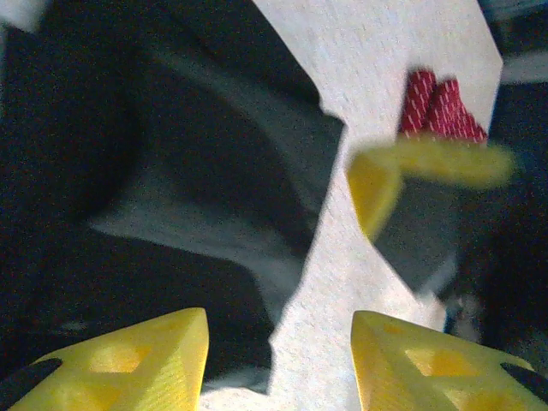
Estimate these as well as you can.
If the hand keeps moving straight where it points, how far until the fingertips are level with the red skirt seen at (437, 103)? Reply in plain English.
I'd say 13.4 inches.
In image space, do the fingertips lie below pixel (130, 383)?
No.
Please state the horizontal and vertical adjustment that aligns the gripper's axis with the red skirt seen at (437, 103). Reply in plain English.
That's 7.3 inches to the right and 0.1 inches up.
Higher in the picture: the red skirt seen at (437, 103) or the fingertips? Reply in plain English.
The red skirt seen at (437, 103) is higher in the picture.
